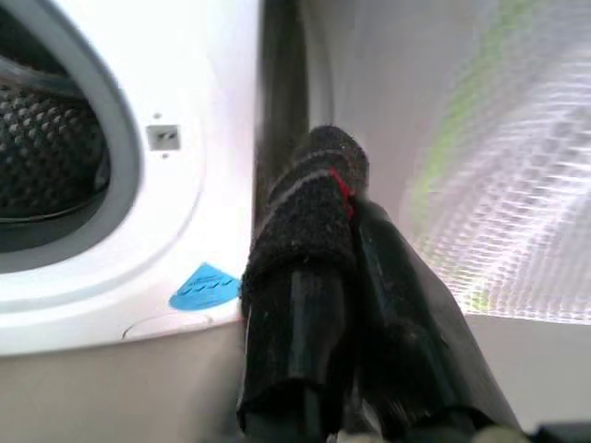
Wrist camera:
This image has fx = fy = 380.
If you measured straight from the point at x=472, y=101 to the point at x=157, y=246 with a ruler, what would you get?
About 291 millimeters.

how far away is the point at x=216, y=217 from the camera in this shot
About 341 millimeters.

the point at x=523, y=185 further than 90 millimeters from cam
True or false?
True.

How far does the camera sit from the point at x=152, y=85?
About 261 millimeters.

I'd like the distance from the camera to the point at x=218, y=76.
About 262 millimeters.

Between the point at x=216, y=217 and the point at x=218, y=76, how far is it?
About 128 millimeters.

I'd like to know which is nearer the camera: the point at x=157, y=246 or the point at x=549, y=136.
The point at x=549, y=136.

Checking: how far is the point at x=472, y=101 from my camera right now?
About 212 millimeters.

